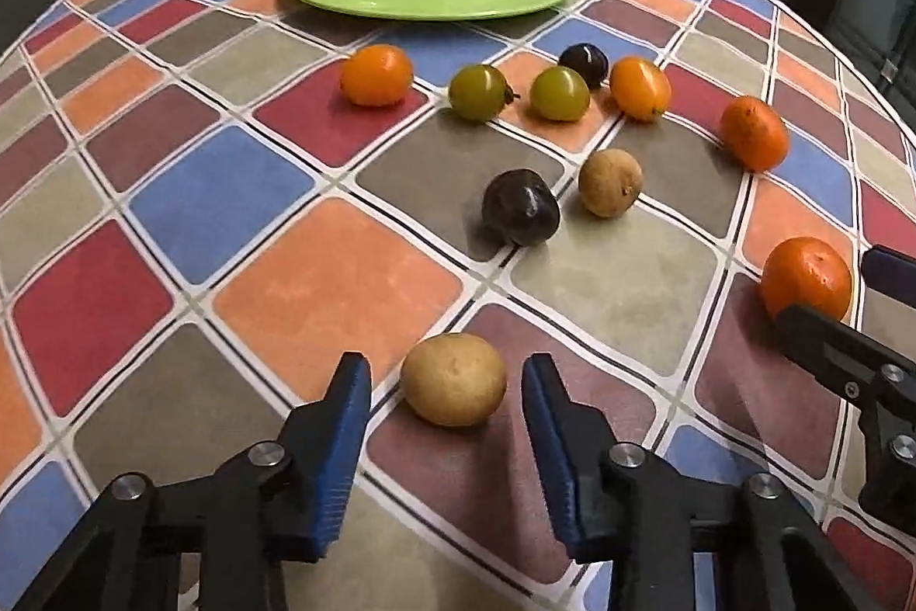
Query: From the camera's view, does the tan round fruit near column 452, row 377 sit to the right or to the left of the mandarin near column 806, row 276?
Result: left
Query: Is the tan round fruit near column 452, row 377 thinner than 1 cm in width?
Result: no
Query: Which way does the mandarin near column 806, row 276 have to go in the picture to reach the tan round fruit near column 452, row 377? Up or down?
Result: down
